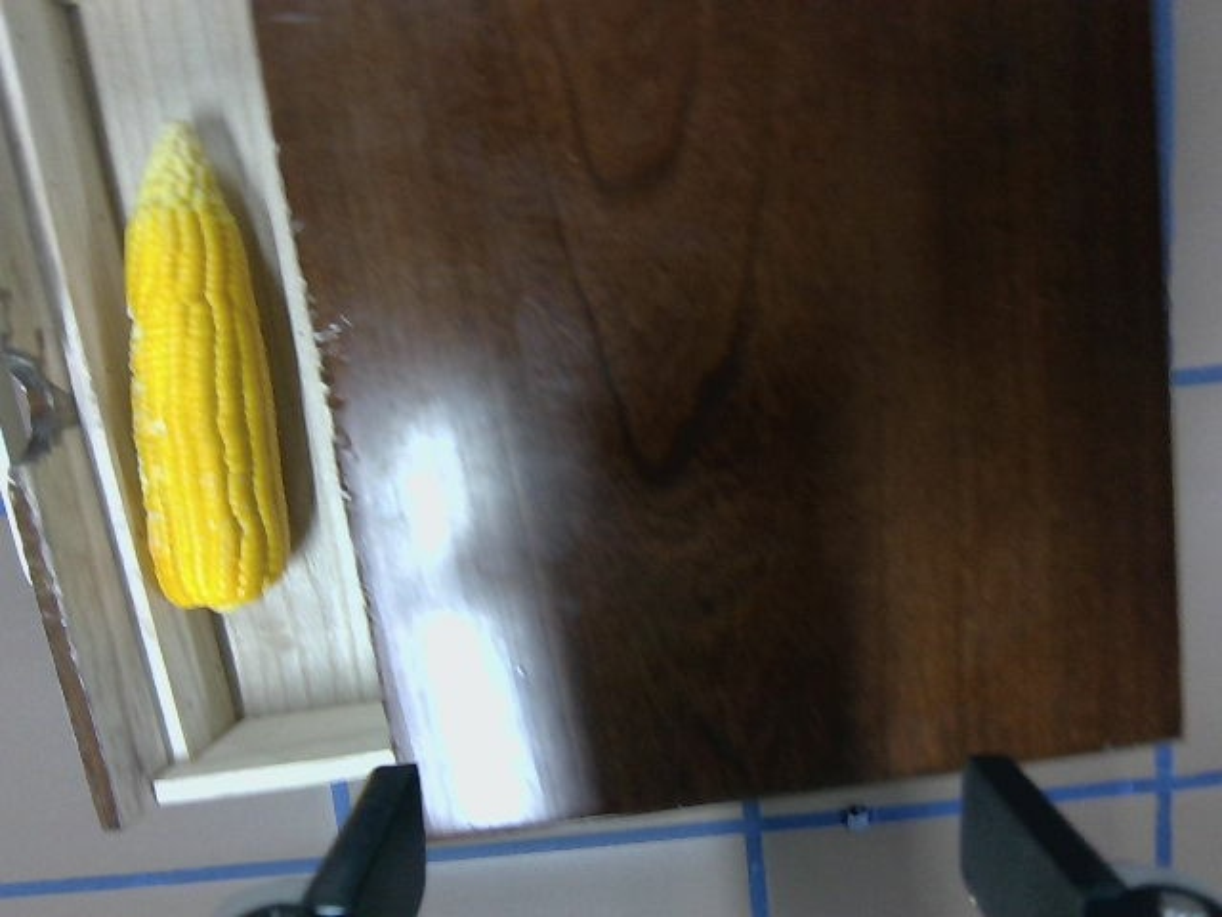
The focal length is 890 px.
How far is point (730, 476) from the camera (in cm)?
27.9
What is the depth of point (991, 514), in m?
0.279
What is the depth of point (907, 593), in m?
0.284
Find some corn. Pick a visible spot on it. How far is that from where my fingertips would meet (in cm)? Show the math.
Where the fingertips would meet: at (684, 779), depth: about 16.0 cm
Corn: at (201, 383), depth: about 31.8 cm
Ahead = object depth - fingertip depth = 31.8 - 16.0 = 15.8 cm
Right of the fingertips: about -16.1 cm
Down from the fingertips: about -8.6 cm
Distance = sqrt(ahead^2 + right^2 + down^2) = sqrt(15.8^2 + (-16.1)^2 + (-8.6)^2) = 24.1 cm
